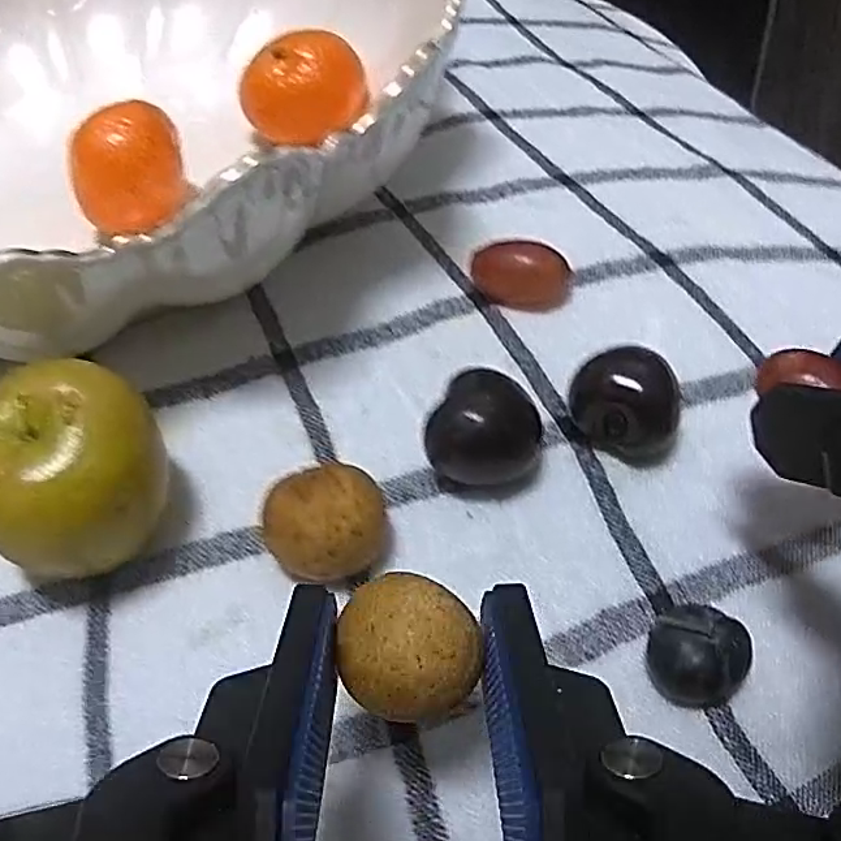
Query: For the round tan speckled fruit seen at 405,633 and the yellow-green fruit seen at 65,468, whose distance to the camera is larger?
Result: It would be the yellow-green fruit.
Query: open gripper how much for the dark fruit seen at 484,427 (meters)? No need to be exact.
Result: Maybe 0.03 meters.
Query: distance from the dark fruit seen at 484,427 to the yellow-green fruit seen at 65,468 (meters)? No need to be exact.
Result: About 0.09 meters, straight-line.
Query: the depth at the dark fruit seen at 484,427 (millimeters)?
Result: Approximately 175 millimeters.
